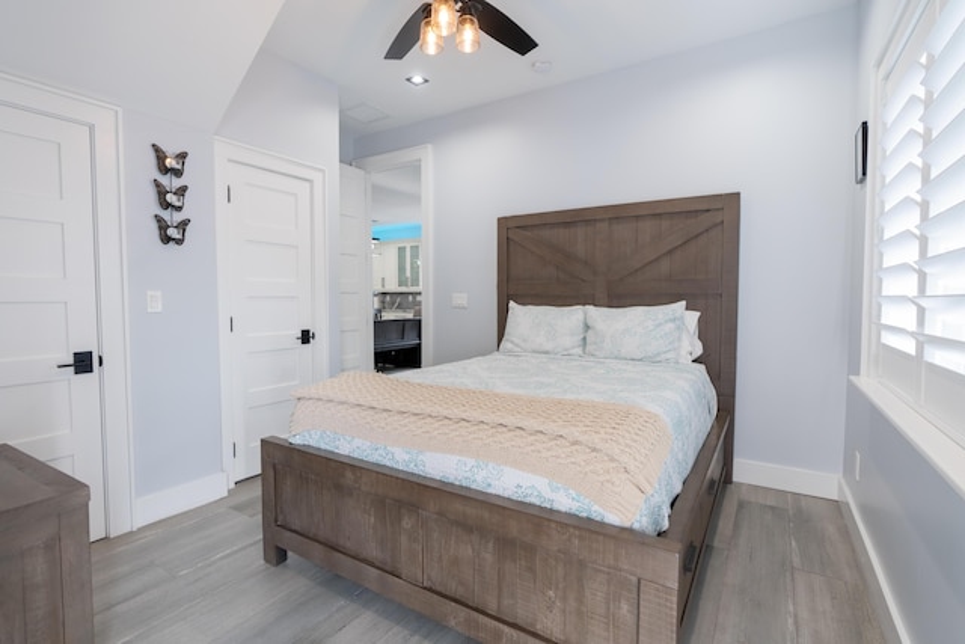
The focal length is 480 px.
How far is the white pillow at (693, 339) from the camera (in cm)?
297.9
